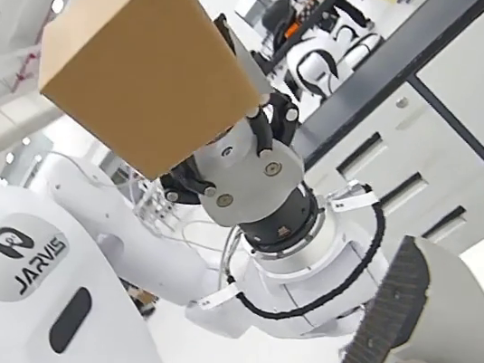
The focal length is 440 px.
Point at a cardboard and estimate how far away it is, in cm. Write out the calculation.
Position in the image: (134, 59)
Endpoints: (64, 110), (206, 13)
Apparent size = sqrt((206 - 64)^2 + (110 - 13)^2) = 172 px
Real size ≈ 8.0 cm
Distance = focal length * real size / apparent size = 440 * 8.0 / 172 = 20.5 cm
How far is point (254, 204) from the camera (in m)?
0.309
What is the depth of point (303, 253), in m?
0.333
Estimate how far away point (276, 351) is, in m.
2.548
